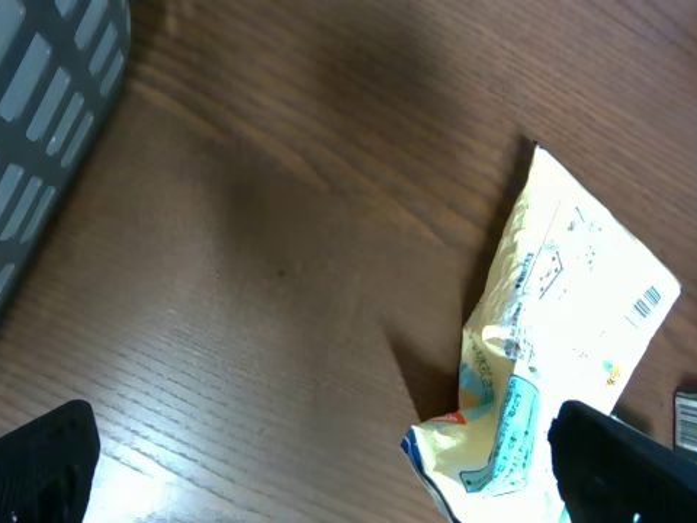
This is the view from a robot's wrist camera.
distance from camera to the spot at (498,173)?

Approximately 12 inches.

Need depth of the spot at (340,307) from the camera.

Approximately 11 inches.

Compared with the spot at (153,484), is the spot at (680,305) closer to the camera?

No.

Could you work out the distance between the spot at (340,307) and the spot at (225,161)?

Approximately 4 inches.

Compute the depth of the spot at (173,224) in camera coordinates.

Approximately 10 inches.

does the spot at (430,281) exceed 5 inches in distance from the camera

Yes.

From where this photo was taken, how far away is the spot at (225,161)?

Approximately 10 inches.

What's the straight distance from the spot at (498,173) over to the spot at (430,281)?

Approximately 3 inches.

